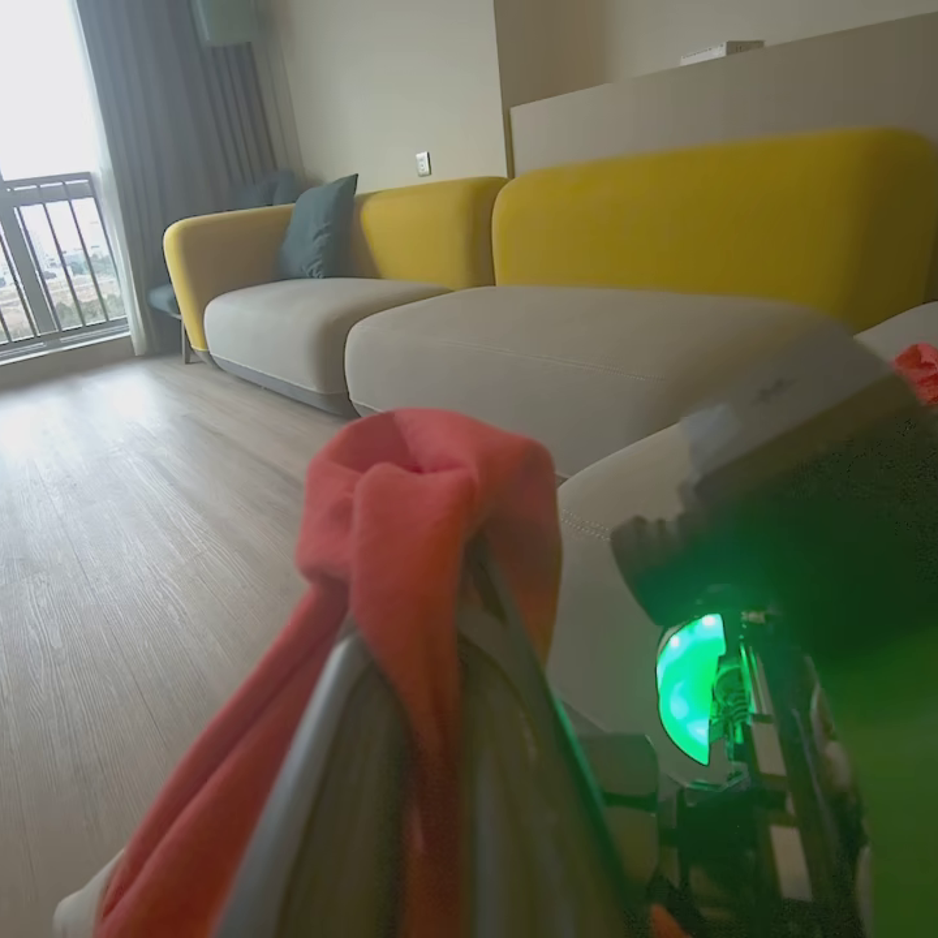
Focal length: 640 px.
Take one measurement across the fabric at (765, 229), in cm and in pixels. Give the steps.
Actual span ≈ 108.6 cm
Endpoints: (494, 229), (934, 229)
Span in the image = 934 - 494 = 440 px
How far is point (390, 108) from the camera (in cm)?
257.8
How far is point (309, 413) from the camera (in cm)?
208.9
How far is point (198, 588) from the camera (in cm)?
121.9
